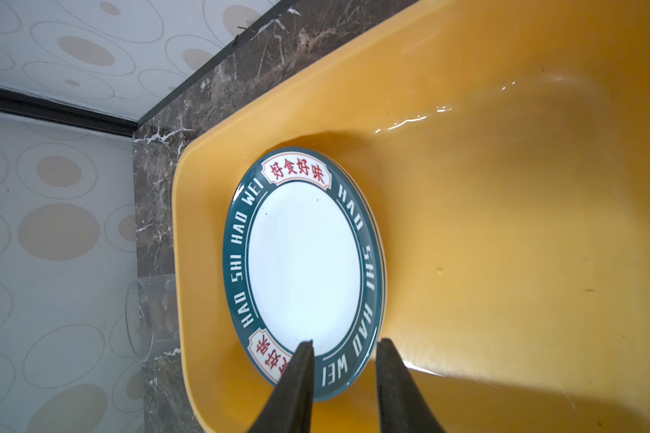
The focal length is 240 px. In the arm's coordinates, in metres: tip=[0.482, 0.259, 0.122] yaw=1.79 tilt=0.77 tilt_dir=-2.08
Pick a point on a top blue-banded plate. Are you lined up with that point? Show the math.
Top blue-banded plate: at (303, 256)
Where the gripper would land if lowered vertically: (424, 290)
Offset right in the image ≈ -0.110 m
Offset up in the image ≈ 0.015 m
Image right, in the arm's axes = (cos(yaw), sin(yaw)) = (cos(1.79), sin(1.79)) = (-0.217, 0.976)
Image up, in the arm's axes = (-sin(yaw), cos(yaw)) = (-0.976, -0.217)
Move = offset right · image right + offset up · image up = -0.110 · (-0.217, 0.976) + 0.015 · (-0.976, -0.217) = (0.009, -0.111) m
Target = tip + move = (0.482, 0.259) + (0.009, -0.111) = (0.491, 0.148) m
Distance to move = √(0.009² + (-0.111)²) = 0.111 m
Lined up (within 0.02 m)? 0.111 ≥ 0.02, so no
